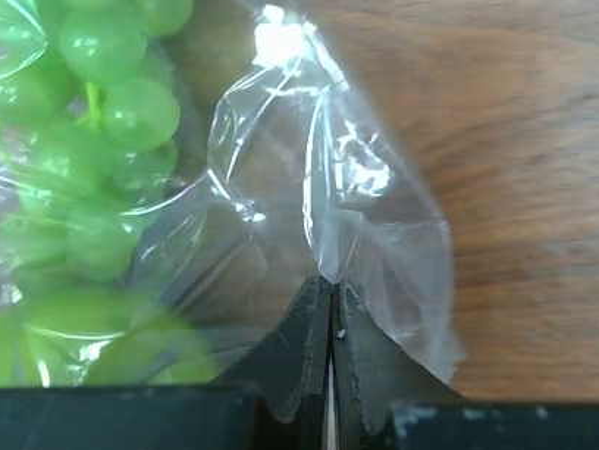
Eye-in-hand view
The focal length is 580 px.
how about point (11,377), is it farther than 45cm from the camera

no

How much more remote from the camera is point (237,328) than point (74,443) (cm)? Just the number.

16.5

What's the distance from my viewpoint to point (582,197) (cm)? Just the number.

15.3

how far between point (338,159) and point (237,328)
Give it in cm. Just the number.

6.9

